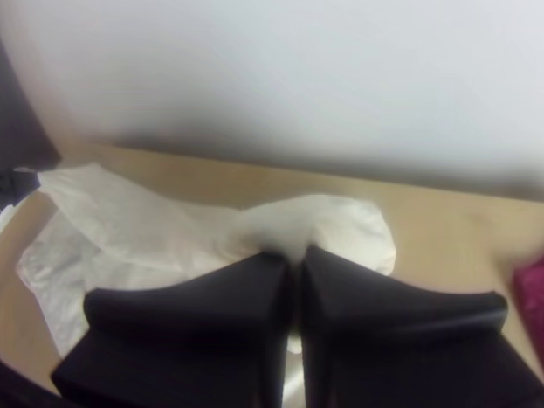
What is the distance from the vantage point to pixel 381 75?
14.47 inches

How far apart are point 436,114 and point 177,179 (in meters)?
0.411

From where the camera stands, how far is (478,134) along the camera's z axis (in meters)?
0.359

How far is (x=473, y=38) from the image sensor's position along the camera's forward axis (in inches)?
10.47

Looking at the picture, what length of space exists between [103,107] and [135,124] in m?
0.146

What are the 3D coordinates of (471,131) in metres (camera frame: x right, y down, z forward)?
(0.293, -0.101, 0.363)

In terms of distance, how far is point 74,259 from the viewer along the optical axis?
0.393 m

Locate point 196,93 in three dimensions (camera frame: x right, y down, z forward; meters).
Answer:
(-0.149, -0.211, 0.541)

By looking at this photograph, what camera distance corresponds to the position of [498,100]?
0.307 meters

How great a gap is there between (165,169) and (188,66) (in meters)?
0.195

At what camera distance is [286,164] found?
583 mm

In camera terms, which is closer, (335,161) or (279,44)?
(279,44)

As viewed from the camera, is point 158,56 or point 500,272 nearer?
point 500,272

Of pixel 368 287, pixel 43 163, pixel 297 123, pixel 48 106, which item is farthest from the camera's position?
pixel 43 163

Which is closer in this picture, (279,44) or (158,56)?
(279,44)

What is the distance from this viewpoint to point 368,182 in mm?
371

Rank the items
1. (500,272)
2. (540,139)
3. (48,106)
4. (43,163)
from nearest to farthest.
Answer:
(500,272), (540,139), (48,106), (43,163)

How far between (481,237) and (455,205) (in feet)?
0.176

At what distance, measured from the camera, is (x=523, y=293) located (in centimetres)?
20.3

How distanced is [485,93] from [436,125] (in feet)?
0.305

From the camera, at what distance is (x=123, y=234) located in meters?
0.383

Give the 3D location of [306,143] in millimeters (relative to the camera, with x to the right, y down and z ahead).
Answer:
(60, -107, 522)

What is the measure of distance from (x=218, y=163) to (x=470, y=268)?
0.384 meters
